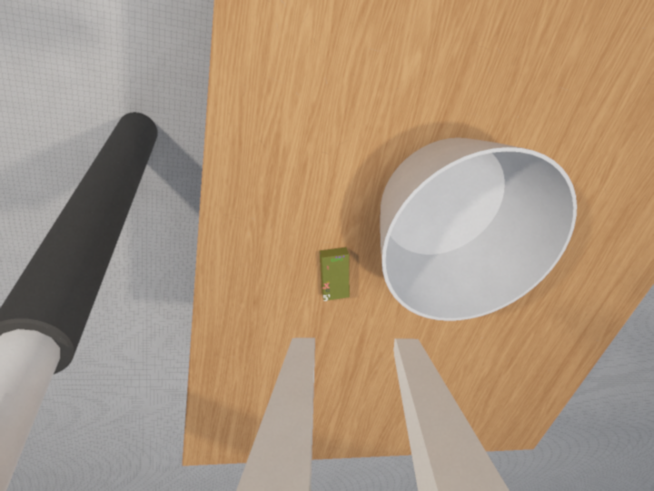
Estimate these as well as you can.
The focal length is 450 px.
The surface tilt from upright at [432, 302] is 14°.
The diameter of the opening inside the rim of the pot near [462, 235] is 18.8 cm.
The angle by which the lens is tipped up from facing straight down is 35°.
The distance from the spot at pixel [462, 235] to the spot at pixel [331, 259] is 16.1 cm.
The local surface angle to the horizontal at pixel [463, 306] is 77°.
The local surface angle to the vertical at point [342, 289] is 90°.
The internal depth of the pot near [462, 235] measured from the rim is 8.8 cm.
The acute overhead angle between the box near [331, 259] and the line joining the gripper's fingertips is 87°.
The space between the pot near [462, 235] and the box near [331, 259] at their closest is 4.1 cm.
